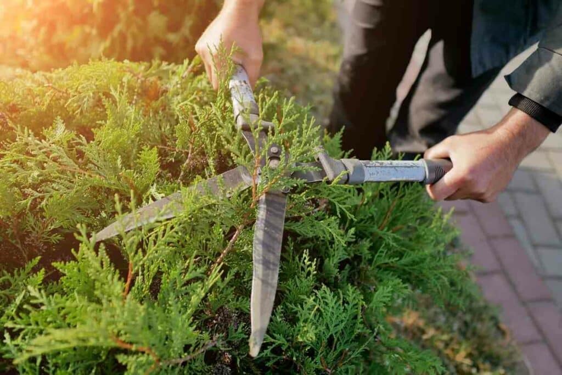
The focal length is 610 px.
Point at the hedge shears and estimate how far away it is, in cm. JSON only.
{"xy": [275, 197], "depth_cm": 80.0}
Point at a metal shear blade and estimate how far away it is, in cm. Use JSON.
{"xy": [176, 202], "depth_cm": 78.9}
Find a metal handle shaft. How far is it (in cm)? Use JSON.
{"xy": [395, 170], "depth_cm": 90.9}
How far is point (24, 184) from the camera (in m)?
0.835
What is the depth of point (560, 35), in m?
0.989
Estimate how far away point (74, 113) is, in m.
0.963
